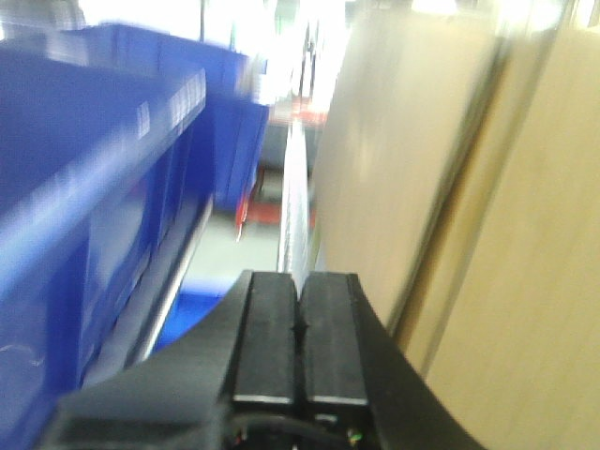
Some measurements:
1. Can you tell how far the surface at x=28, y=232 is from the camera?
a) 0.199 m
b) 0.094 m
a) 0.199 m
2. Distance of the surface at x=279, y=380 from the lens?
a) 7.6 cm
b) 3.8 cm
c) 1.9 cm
a) 7.6 cm
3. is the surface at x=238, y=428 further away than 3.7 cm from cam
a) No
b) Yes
b) Yes
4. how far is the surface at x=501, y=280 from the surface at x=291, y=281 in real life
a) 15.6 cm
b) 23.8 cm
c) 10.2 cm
a) 15.6 cm
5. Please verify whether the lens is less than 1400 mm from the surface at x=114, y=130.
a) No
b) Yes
b) Yes
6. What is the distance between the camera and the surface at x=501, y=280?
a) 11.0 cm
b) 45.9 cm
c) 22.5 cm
c) 22.5 cm
